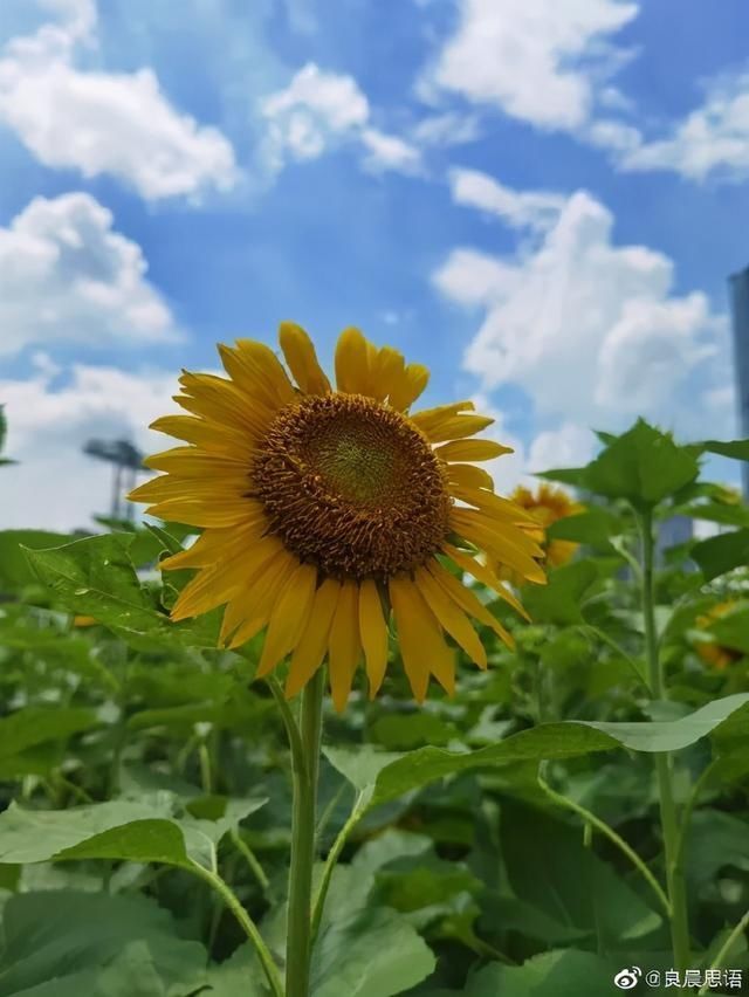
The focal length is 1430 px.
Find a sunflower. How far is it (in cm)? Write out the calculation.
Pixel: (337, 513)
Edges: (183, 390), (509, 643)
Apparent size = √((509 - 183)² + (643 - 390)²) = 413 px
Real size ≈ 19.0 cm
Depth = focal length · real size / apparent size = 1430 · 19.0 / 413 = 65.8 cm
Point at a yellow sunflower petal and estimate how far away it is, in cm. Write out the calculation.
Pixel: (344, 644)
Edges: (338, 712), (349, 578)
Apparent size = √((349 - 338)² + (712 - 578)²) = 134 px
Real size ≈ 5.9 cm
Depth = focal length · real size / apparent size = 1430 · 5.9 / 134 = 63.0 cm
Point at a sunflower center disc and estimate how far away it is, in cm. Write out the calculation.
Pixel: (351, 486)
Edges: (272, 425), (435, 549)
Apparent size = √((435 - 272)² + (549 - 425)²) = 205 px
Real size ≈ 9.6 cm
Depth = focal length · real size / apparent size = 1430 · 9.6 / 205 = 67.0 cm
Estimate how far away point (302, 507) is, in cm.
65.2
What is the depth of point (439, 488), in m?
0.685
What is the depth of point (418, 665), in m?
0.644
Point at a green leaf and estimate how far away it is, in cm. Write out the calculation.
Pixel: (111, 590)
Edges: (29, 550), (214, 646)
Apparent size = √((214 - 29)² + (646 - 550)²) = 208 px
Real size ≈ 9.1 cm
Depth = focal length · real size / apparent size = 1430 · 9.1 / 208 = 62.6 cm
